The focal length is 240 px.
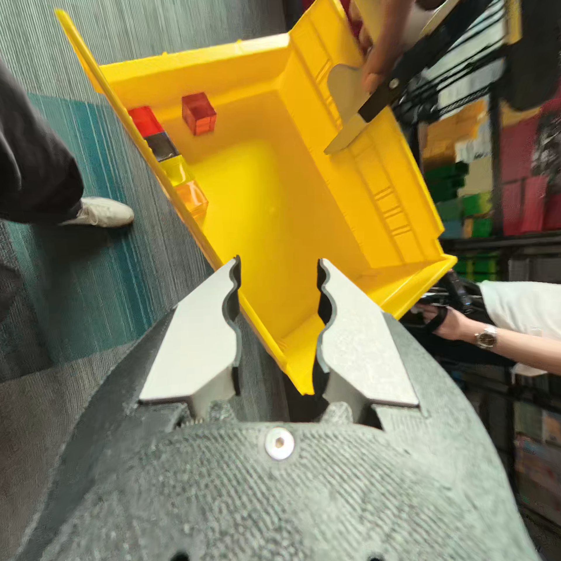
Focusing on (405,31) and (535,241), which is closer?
(405,31)

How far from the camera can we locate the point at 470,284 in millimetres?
715

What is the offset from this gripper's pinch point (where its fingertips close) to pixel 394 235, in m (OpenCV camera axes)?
(0.131, -0.037, 0.118)

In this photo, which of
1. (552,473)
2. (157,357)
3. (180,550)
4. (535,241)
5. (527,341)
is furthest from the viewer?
(552,473)

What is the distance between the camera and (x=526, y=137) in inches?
67.07

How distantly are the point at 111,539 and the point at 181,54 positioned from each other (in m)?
0.284

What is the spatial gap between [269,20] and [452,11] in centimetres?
175.4

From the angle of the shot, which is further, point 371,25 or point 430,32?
point 371,25

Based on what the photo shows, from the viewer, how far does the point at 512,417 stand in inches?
86.74

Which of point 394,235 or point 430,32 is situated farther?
point 394,235

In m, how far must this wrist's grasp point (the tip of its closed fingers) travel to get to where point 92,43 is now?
1.313

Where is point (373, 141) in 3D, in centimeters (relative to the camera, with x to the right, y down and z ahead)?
(9.5, -14.2, 24.0)

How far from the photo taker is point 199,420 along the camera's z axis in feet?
0.217

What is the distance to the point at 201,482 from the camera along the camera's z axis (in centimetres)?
4.4

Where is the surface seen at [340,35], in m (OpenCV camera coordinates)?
(0.055, -0.224, 0.215)

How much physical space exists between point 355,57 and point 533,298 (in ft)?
2.602

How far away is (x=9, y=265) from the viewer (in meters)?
0.749

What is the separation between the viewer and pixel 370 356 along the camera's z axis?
2.89 inches

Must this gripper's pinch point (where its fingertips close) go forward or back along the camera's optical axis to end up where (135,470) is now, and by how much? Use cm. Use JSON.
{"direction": "back", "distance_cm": 10.7}

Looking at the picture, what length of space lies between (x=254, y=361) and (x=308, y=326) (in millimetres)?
1128

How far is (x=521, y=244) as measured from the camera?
1882 millimetres

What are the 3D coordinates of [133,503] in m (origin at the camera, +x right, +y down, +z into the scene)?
(-0.026, 0.040, 0.042)

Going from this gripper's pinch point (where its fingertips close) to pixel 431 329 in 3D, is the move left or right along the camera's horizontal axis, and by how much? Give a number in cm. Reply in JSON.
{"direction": "right", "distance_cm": 37.2}

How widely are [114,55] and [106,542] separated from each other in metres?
1.397

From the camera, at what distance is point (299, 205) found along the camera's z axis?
282 mm

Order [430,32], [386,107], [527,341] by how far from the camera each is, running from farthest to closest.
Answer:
[527,341] > [386,107] > [430,32]

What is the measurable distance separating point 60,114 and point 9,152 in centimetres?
81.2
